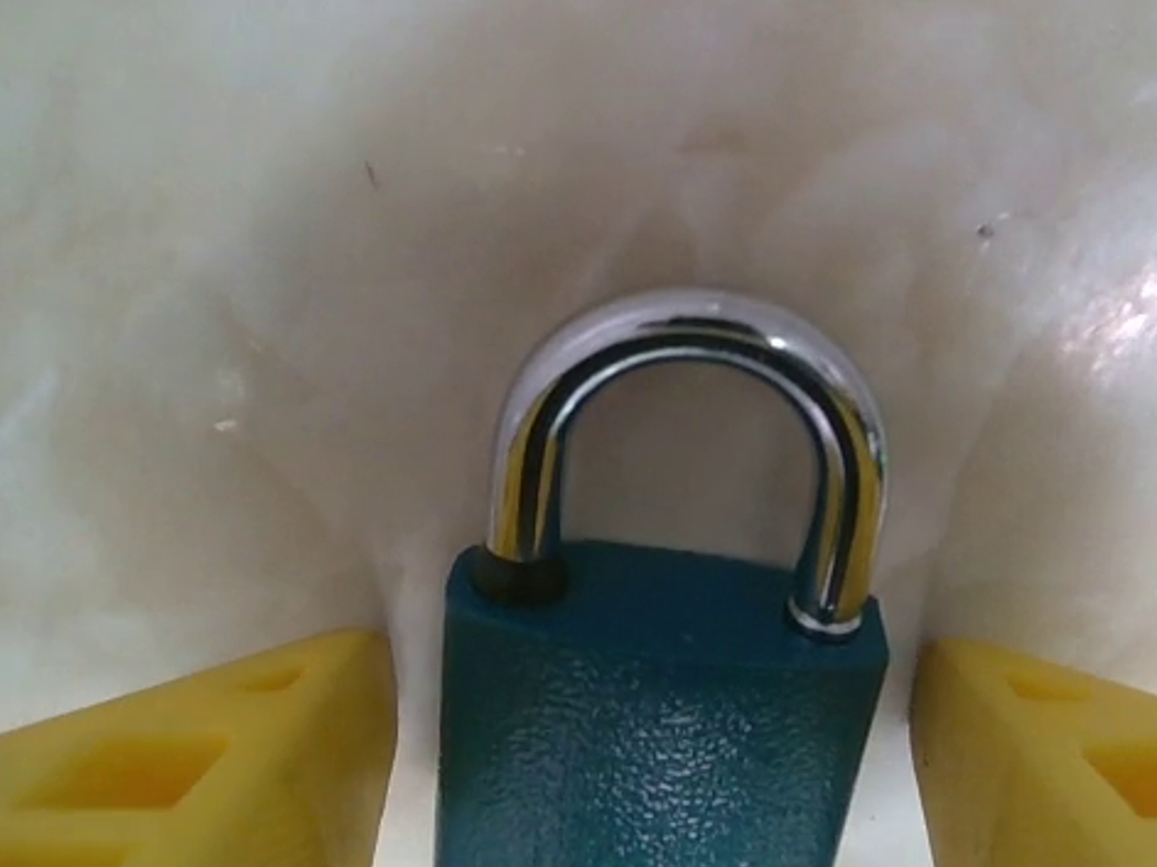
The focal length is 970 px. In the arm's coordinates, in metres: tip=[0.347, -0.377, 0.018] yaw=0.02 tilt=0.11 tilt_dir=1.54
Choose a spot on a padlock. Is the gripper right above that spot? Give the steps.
Padlock: at (659, 742)
Where the gripper would land: (655, 684)
Error right in the image ≈ 0.000 m
Error up in the image ≈ 0.004 m
Image right, in the arm's axes = (cos(yaw), sin(yaw)) = (cos(0.02), sin(0.02)) = (1.000, 0.020)
Image up, in the arm's axes = (-sin(yaw), cos(yaw)) = (-0.020, 1.000)
Move = error right × image right + error up × image up = 0.000 × (1.000, 0.020) + 0.004 × (-0.020, 1.000) = (0.000, 0.004) m
Goal = tip + move = (0.347, -0.377) + (0.000, 0.004) = (0.347, -0.373) m
Distance to move = √(0.000² + 0.004²) = 0.004 m
Lined up (within 0.02 m)? 0.004 < 0.02, so yes
